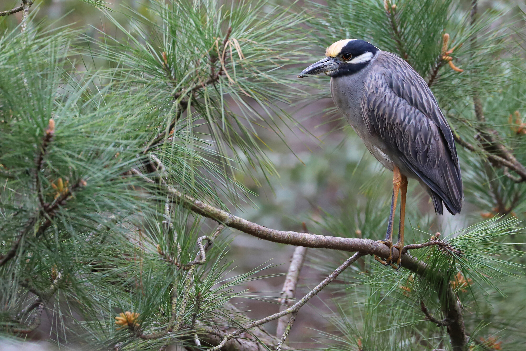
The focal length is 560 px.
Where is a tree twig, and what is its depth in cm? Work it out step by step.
Pixel: (294, 306)
Edges: (208, 350), (362, 254)
Size in the image = √((362 - 208)² + (350 - 254)²) = 181 px
Actual size ≈ 30.0 cm
Depth = focal length · actual size / size in the image = 560 · 30.0 / 181 = 92.8 cm
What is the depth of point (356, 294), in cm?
130.0
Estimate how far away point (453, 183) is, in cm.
129.0
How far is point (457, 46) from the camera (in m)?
1.216
